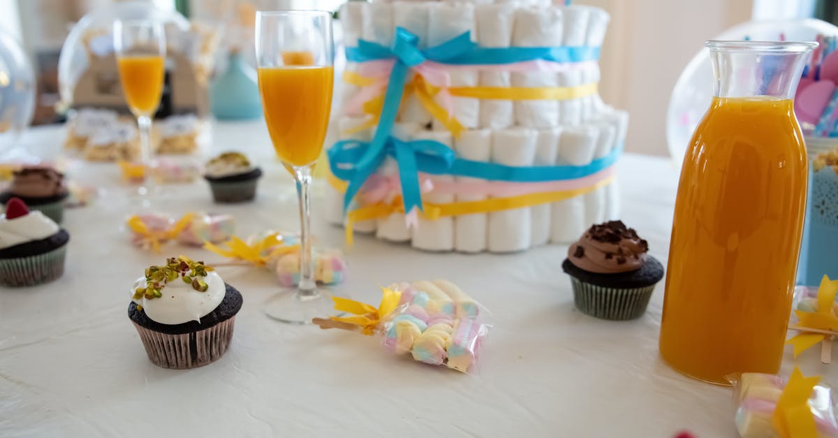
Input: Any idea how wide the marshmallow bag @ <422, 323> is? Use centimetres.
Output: 6.0 cm
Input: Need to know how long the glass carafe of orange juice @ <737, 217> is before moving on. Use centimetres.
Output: 23.1 cm
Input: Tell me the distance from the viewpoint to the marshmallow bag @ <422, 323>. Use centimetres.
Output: 71.0 cm
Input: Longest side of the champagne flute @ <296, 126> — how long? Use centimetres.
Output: 24.4 cm
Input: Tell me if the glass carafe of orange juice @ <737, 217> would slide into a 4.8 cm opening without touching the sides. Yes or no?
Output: no
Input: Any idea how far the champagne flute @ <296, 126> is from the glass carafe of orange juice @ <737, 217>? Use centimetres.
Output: 33.9 cm
